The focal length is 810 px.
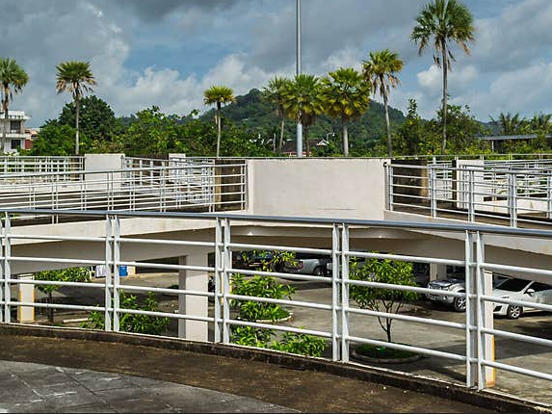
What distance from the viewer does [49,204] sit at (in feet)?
72.5

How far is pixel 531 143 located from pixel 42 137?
44114 mm

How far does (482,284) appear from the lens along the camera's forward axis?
5714mm

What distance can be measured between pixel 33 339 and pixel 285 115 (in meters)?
45.9

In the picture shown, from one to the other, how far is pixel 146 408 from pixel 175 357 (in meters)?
1.61

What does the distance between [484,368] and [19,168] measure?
1524 inches

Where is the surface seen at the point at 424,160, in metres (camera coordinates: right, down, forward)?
(4.18, -1.32, 22.77)

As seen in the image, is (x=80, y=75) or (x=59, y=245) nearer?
(x=59, y=245)

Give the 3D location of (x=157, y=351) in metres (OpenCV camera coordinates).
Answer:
(-1.04, 1.27, 7.21)

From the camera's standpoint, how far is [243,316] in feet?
53.3

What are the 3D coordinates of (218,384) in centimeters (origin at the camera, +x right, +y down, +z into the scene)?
(-42, 130, 605)

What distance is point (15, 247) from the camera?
63.2 feet

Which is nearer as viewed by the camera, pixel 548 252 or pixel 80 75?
pixel 548 252

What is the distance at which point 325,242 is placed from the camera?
22.2 m

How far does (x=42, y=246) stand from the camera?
64.2 ft

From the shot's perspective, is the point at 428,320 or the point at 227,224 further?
the point at 227,224

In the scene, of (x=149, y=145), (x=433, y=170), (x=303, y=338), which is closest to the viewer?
(x=303, y=338)

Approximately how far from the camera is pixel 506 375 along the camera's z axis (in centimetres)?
2211

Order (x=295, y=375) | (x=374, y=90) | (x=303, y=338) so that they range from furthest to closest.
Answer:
1. (x=374, y=90)
2. (x=303, y=338)
3. (x=295, y=375)

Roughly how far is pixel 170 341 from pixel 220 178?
15.1 m

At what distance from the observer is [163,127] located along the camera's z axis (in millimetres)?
62129

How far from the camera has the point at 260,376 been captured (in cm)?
631

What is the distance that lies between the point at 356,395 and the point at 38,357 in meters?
2.89
